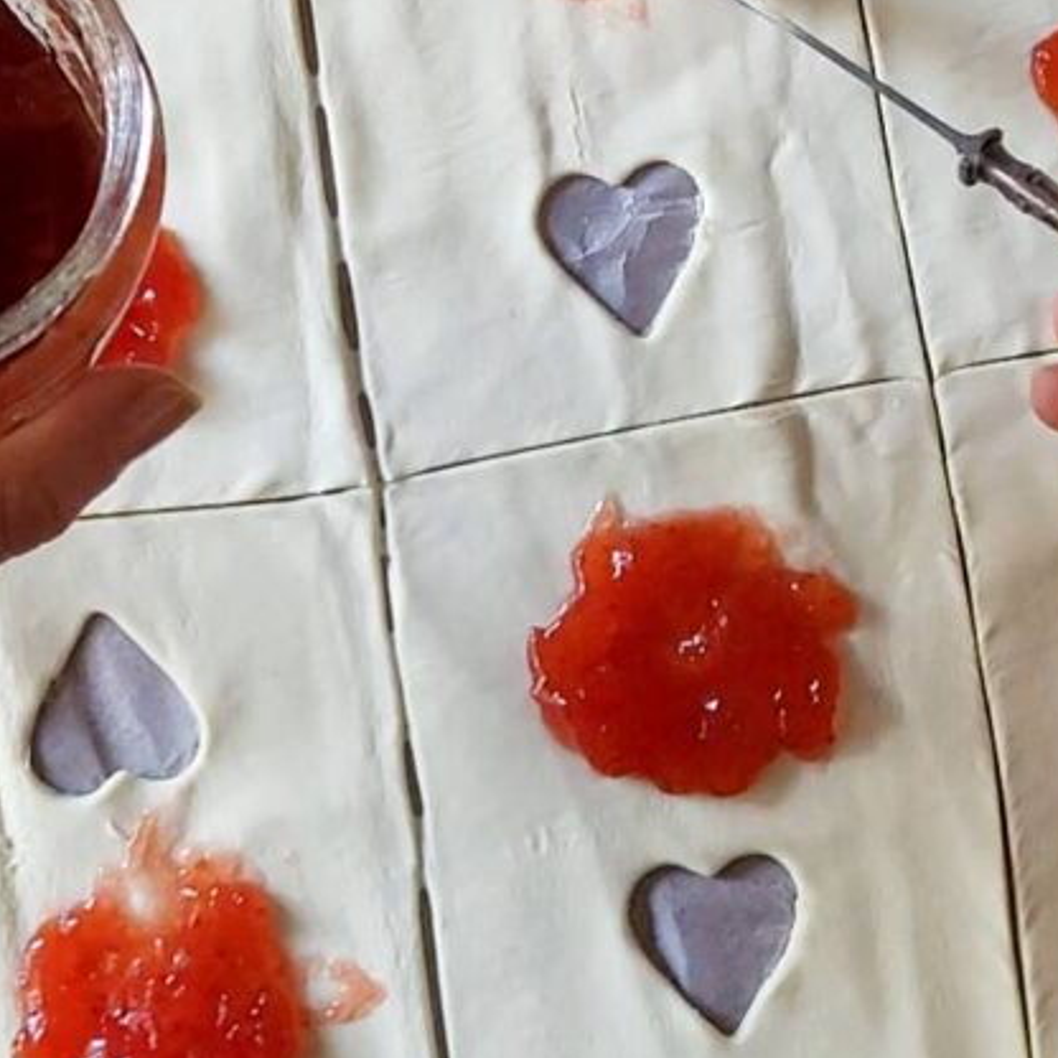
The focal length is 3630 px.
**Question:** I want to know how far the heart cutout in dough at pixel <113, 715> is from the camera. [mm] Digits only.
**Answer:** 586

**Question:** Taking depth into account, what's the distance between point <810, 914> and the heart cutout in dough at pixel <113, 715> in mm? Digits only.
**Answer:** 117

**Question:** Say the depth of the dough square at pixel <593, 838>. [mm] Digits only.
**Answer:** 580

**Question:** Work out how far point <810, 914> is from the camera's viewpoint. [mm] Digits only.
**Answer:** 578

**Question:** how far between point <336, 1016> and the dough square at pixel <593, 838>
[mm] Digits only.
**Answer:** 49

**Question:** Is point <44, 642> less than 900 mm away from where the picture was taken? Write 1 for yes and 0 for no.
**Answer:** 1

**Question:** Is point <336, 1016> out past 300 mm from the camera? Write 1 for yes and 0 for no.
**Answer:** 1

